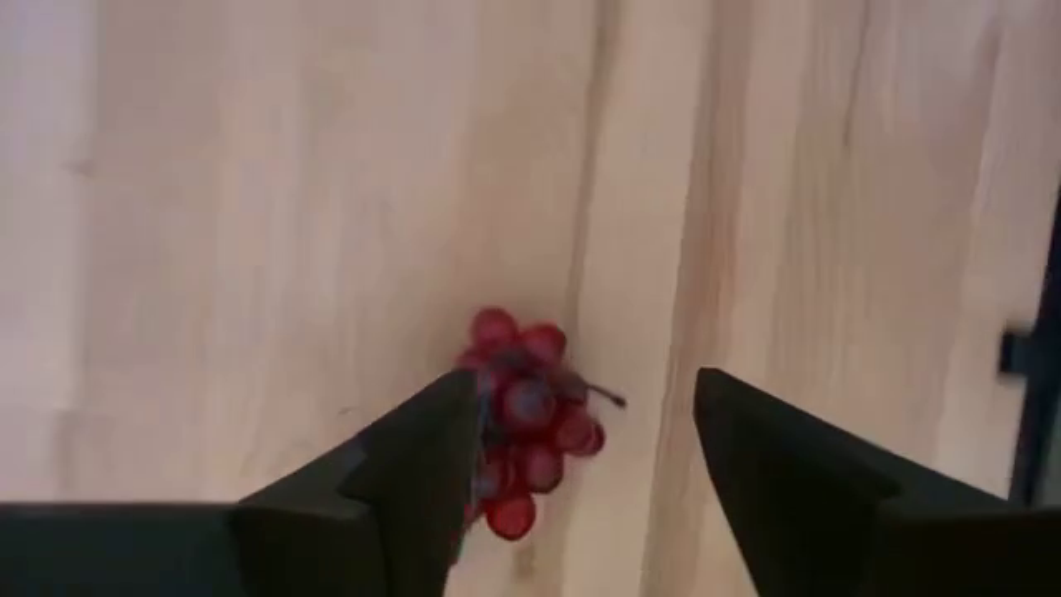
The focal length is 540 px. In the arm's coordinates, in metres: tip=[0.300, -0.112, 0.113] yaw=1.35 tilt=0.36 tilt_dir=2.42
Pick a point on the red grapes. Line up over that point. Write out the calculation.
Red grapes: pixel (528, 422)
Going straight down, the gripper lands at: (520, 348)
Offset right in the image ≈ 0.000 m
Offset up in the image ≈ -0.024 m
Image right, in the arm's axes = (cos(yaw), sin(yaw)) = (cos(1.35), sin(1.35)) = (0.219, 0.976)
Image up, in the arm's axes = (-sin(yaw), cos(yaw)) = (-0.976, 0.219)
Move = offset right * image right + offset up * image up = 0.000 * (0.219, 0.976) + (-0.024) * (-0.976, 0.219) = (0.023, -0.005) m
Goal = tip + move = (0.300, -0.112) + (0.023, -0.005) = (0.323, -0.117) m
Length of the move = sqrt(0.023^2 + (-0.005)^2) = 0.024 m
Already lined up (within 0.02 m)? 0.024 >= 0.02, so no
